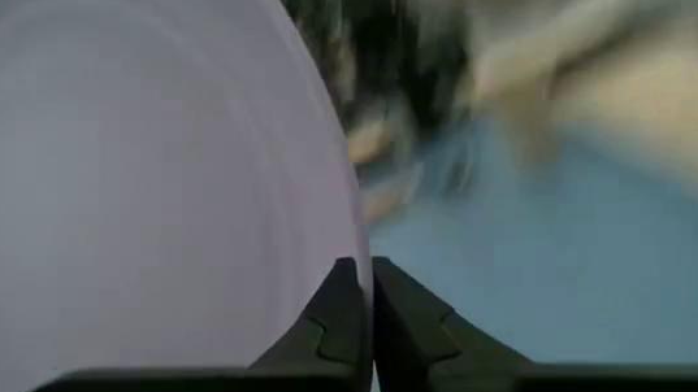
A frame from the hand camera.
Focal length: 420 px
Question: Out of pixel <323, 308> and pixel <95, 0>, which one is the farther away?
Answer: pixel <95, 0>

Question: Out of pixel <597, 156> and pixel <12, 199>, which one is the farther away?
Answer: pixel <597, 156>

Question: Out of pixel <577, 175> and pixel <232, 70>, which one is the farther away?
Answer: pixel <577, 175>

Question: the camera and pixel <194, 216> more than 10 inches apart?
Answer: no

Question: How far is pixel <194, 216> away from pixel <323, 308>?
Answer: 3.0 inches

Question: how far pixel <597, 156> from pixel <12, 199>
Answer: 18.3 inches

